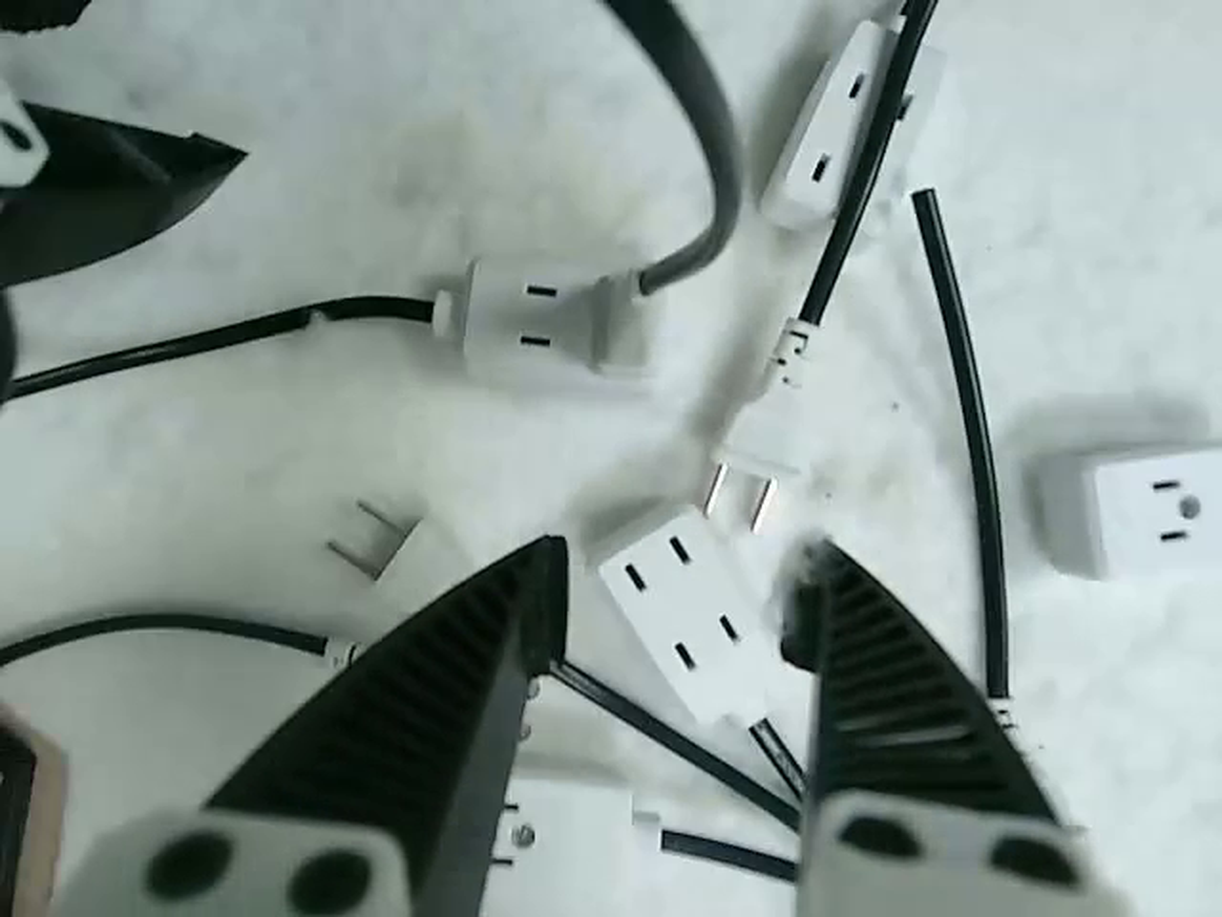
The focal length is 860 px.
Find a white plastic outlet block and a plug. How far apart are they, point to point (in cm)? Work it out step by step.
White plastic outlet block: pixel (669, 572), depth ≈ 19.1 cm
Plug: pixel (1138, 511), depth ≈ 19.2 cm
Gap in the image plane ≈ 10.5 cm
Depth gap = 19.2 - 19.1 = 0.1 cm
Distance = √(gap in the image plane² + depth gap²) = √(10.5² + 0.1²) = 10.5 cm
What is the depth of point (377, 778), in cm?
8.6
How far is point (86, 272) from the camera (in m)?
0.206
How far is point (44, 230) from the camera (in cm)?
14.1
